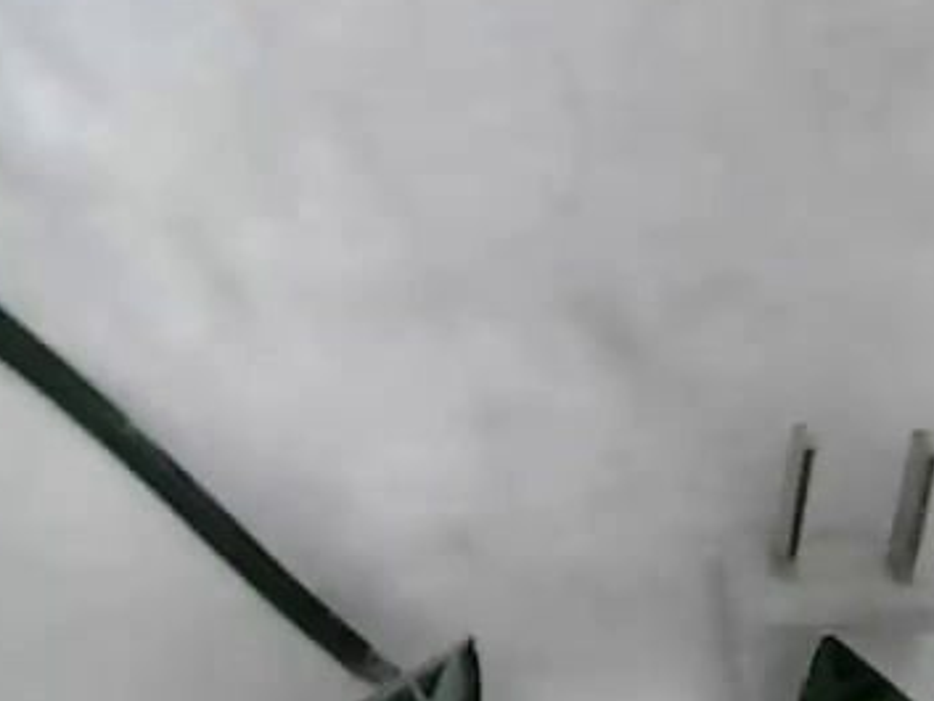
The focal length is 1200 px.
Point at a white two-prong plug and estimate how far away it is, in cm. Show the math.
Location: (803, 588)
Endpoints: (730, 645), (931, 630)
Apparent size = √((931 − 730)² + (645 − 630)²) = 202 px
Real size ≈ 2.3 cm
Distance = focal length × real size ÷ apparent size = 1200 × 2.3 ÷ 202 = 13.7 cm
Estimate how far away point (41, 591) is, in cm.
13.2
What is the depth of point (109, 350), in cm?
11.9
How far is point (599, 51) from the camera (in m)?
0.107
